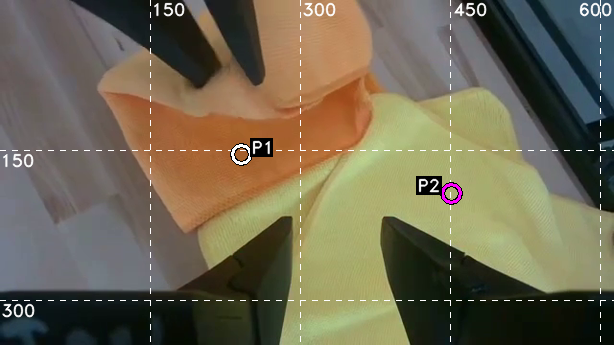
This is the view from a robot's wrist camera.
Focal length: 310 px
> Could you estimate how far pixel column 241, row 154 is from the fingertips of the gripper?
142 millimeters
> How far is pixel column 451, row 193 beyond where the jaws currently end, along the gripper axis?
140 millimeters
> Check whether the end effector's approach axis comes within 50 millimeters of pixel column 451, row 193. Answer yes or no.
No
